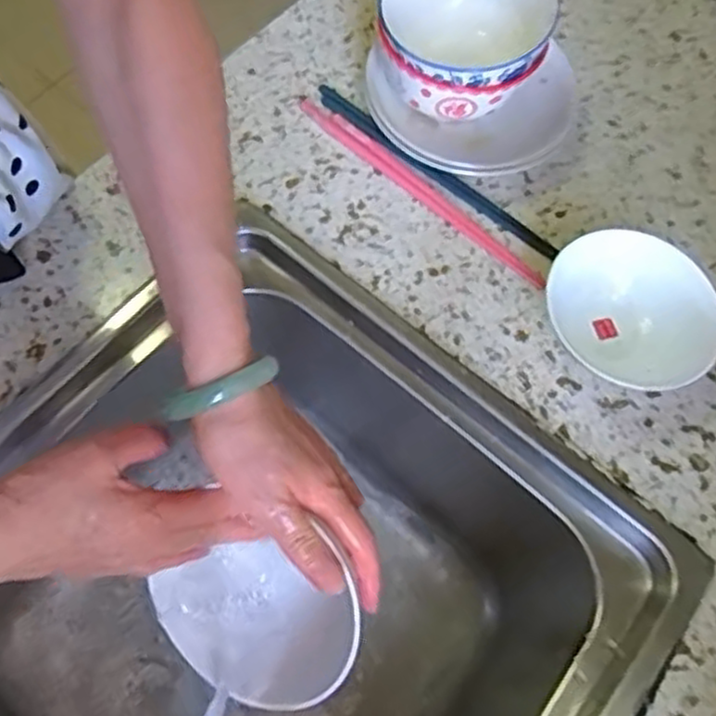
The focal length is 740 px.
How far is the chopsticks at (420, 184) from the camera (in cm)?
57.6
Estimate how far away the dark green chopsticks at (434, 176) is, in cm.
58.3
